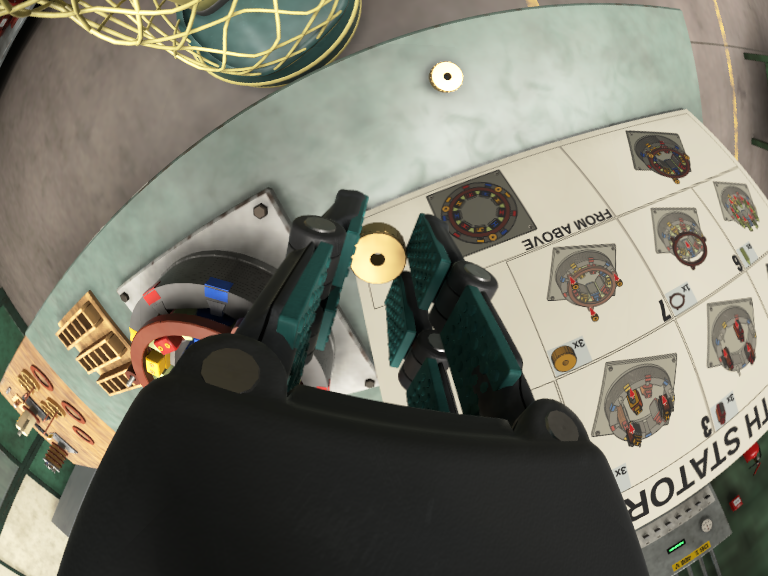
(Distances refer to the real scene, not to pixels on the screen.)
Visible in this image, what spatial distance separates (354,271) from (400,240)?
0.025 meters

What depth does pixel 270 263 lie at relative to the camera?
286 mm

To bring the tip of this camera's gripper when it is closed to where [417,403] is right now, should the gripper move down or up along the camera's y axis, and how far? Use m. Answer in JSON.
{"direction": "down", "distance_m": 0.046}

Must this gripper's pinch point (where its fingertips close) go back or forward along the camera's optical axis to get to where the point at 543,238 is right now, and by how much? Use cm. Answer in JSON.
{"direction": "forward", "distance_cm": 7.4}

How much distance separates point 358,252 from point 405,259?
0.069 feet

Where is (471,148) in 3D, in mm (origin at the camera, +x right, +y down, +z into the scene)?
(76, -122, 245)

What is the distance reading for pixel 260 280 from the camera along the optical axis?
0.869ft

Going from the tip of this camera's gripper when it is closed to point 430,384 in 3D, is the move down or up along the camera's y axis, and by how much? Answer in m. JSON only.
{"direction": "down", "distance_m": 0.037}

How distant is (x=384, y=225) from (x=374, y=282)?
0.026 meters

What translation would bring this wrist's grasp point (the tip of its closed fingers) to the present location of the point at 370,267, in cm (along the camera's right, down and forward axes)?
(-0.3, -0.2, 1.0)

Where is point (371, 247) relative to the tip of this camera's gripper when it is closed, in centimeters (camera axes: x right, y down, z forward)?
(-0.2, -1.1, 0.5)

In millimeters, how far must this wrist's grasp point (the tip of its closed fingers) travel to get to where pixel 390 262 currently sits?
11

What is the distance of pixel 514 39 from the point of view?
18.9cm

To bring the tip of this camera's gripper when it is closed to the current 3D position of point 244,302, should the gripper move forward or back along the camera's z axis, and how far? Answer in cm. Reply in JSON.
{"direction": "forward", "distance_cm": 10.9}

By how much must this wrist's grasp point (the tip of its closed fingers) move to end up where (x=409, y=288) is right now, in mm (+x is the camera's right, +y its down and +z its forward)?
(14, 7, 6)

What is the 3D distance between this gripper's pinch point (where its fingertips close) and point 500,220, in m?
0.137

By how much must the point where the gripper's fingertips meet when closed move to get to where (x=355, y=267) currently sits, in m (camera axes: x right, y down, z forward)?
(-0.010, -0.002, 0.010)

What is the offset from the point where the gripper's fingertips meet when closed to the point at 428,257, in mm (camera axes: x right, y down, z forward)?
(18, -4, -23)

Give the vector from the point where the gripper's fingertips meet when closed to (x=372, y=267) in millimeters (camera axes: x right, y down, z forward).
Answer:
(-2, -2, 10)

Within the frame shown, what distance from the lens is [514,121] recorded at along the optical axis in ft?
0.756
